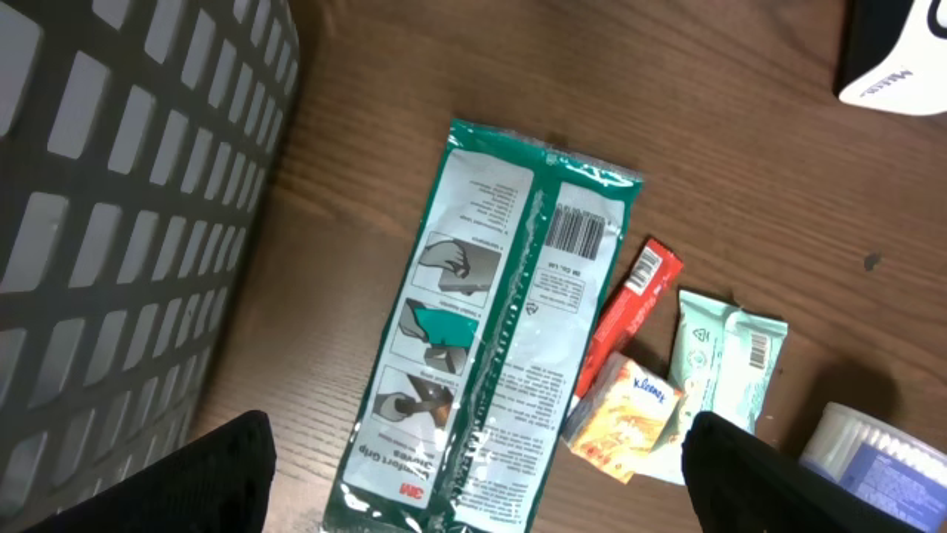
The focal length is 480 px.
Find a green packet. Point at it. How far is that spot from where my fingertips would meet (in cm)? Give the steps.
Where the fingertips would meet: at (472, 437), depth ≈ 9.5 cm
Green packet: at (446, 464), depth ≈ 31.9 cm
Ahead = object depth - fingertip depth = 31.9 - 9.5 = 22.4 cm
Right of the fingertips ≈ -2.0 cm
Down from the fingertips ≈ 9.7 cm
Total distance = √(ahead² + right² + down²) = √(22.4² + (-2.0)² + 9.7²) = 24.5 cm
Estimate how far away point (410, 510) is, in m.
0.320
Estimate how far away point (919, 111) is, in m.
0.358
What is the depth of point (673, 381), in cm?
33.4
